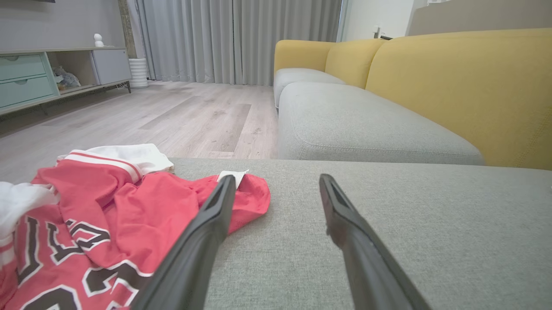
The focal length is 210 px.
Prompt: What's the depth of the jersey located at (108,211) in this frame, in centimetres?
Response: Roughly 21.7 centimetres from the viewpoint.

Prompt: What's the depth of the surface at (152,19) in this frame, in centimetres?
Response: The depth is 299.8 centimetres.

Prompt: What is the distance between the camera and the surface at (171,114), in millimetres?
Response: Estimated at 1792 millimetres.

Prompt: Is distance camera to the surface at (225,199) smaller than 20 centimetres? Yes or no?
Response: yes

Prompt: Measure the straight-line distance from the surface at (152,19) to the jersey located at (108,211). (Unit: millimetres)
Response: Around 3904 millimetres.

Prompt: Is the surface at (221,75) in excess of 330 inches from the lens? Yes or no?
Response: no

